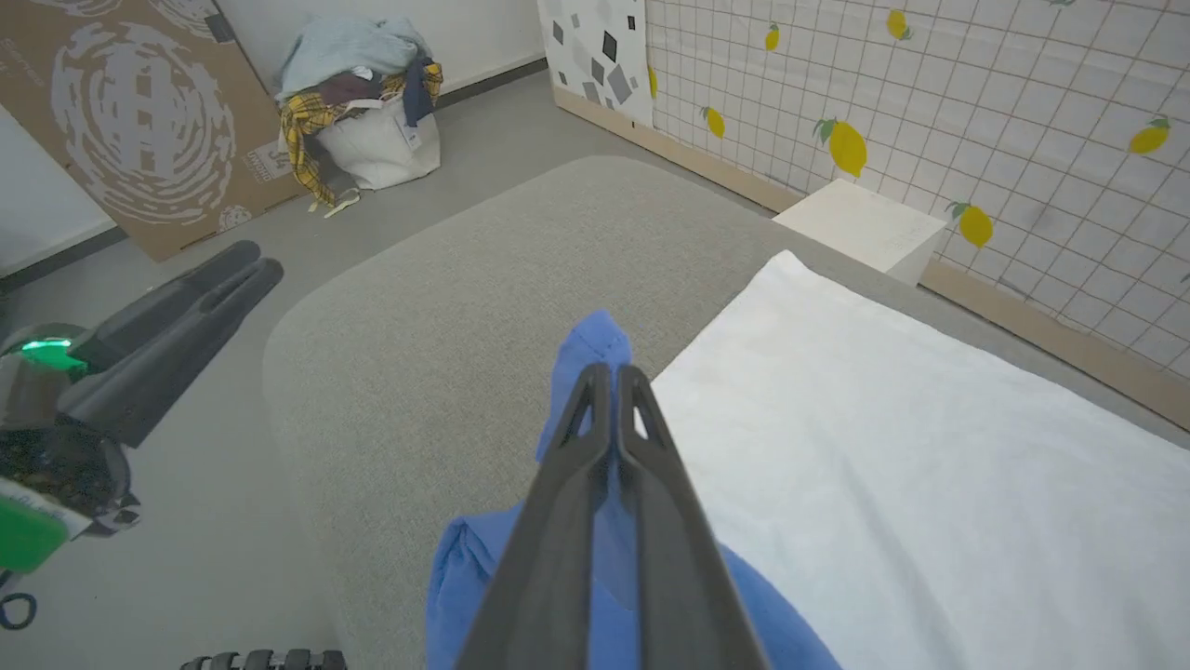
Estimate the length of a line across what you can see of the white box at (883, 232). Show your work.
Physical size ≈ 23.5 cm
Edges: (807, 196), (930, 255)
Size in the image = √((930 − 807)² + (255 − 196)²) = 136 px
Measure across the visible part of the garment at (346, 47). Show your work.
Physical size ≈ 39.1 cm
Edges: (285, 63), (415, 31)
Size in the image = √((415 − 285)² + (63 − 31)²) = 134 px
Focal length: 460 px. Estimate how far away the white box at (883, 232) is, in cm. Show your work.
Depth = focal length × physical size ÷ size in the image = 460 × 23.5 ÷ 136 = 79.5 cm
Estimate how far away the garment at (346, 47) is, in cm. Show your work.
Depth = focal length × physical size ÷ size in the image = 460 × 39.1 ÷ 134 = 134.2 cm
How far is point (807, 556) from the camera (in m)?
0.247
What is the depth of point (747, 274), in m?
0.420
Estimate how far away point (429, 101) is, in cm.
143.1
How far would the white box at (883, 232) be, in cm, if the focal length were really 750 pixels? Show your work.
Depth = focal length × physical size ÷ size in the image = 750 × 23.5 ÷ 136 = 129.6 cm
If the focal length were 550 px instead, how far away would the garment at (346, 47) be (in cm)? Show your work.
Depth = focal length × physical size ÷ size in the image = 550 × 39.1 ÷ 134 = 160.5 cm
